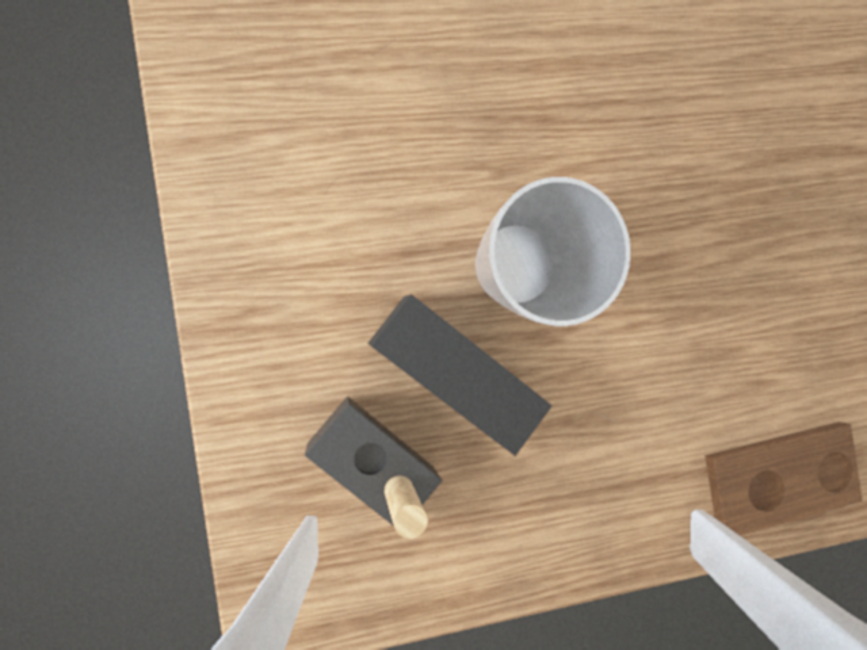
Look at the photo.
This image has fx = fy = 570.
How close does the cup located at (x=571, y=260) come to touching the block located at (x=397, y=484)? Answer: 10.9 cm
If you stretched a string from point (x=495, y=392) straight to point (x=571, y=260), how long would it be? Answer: 10.3 cm
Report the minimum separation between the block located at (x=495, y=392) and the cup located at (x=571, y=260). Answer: 3.0 cm
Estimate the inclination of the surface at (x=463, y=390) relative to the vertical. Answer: 90 degrees
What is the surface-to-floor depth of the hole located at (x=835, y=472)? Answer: 0.5 cm
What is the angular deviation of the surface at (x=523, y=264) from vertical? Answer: 90 degrees
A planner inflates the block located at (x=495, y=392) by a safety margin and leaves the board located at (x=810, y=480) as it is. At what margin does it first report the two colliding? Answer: 14.7 cm
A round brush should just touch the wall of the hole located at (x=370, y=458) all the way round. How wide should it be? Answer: 2.1 cm
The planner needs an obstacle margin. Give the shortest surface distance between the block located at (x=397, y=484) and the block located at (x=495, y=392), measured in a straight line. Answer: 3.6 cm
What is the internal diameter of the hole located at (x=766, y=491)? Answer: 3.1 cm
